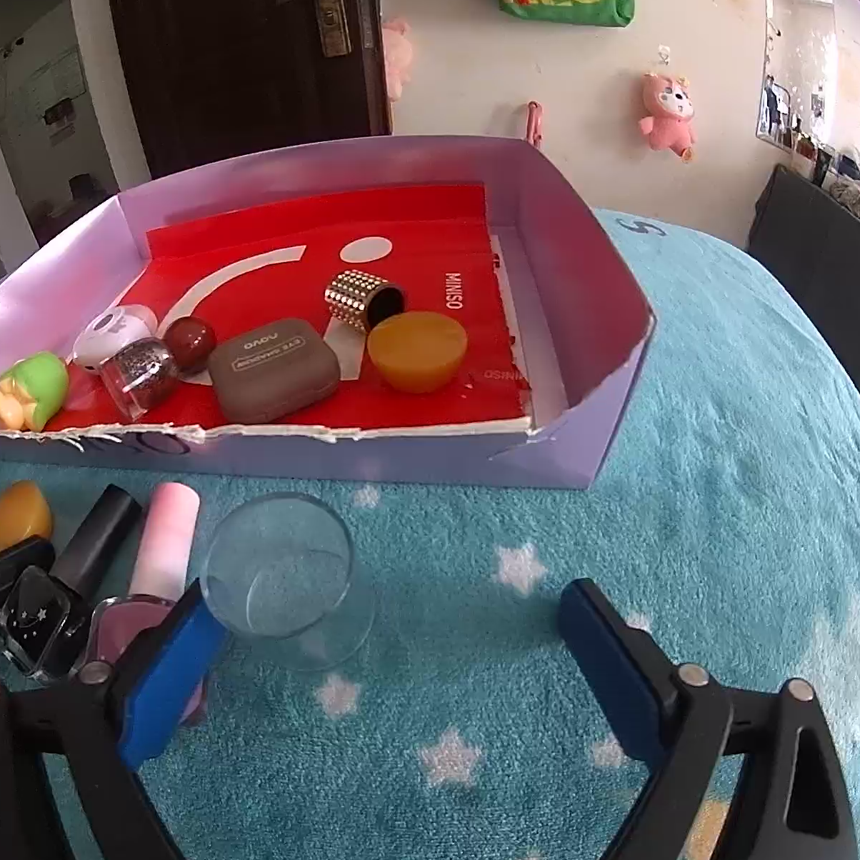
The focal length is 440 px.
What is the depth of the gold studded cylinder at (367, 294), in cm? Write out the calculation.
Real span ≈ 2.4 cm
Endpoints: (348, 325), (379, 276)
Span in pixels = √((379 - 348)² + (325 - 276)²) = 58 px
Depth = focal length · real span / span in pixels = 440 · 2.4 / 58 = 18.2 cm
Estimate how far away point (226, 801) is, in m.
0.084
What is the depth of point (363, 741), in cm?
9.5
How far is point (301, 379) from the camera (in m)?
0.153
